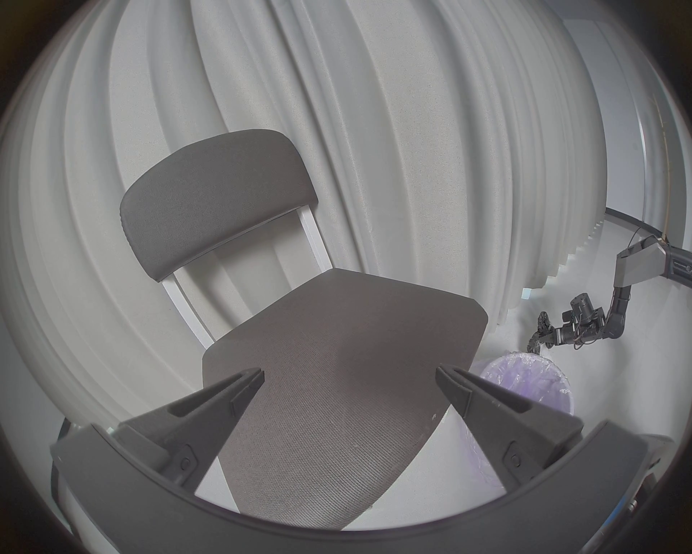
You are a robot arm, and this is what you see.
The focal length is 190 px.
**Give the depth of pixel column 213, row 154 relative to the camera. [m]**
0.271m.

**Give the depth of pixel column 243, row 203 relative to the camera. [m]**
0.324m.

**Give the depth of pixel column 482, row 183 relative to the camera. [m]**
0.368m.

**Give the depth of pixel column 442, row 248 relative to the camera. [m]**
0.427m.

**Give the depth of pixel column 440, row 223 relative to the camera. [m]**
0.399m.

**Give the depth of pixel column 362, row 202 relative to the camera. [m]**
0.319m.

